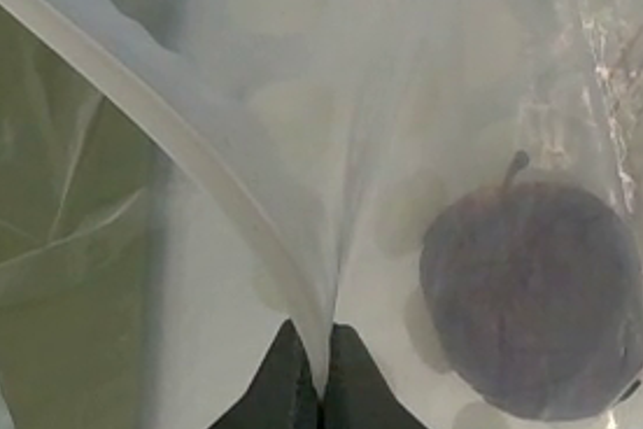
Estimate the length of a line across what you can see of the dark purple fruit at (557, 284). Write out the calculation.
Actual size ≈ 6.4 cm
Edges: (449, 364), (630, 232)
Apparent size = √((630 − 449)² + (364 − 232)²) = 224 px
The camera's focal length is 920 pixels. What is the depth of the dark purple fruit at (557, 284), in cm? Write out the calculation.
Depth = focal length × actual size ÷ apparent size = 920 × 6.4 ÷ 224 = 26.3 cm
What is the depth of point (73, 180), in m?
0.307
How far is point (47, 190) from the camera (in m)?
0.294
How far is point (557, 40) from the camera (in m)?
0.302
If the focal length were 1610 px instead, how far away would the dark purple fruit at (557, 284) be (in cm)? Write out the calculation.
Depth = focal length × actual size ÷ apparent size = 1610 × 6.4 ÷ 224 = 46.0 cm
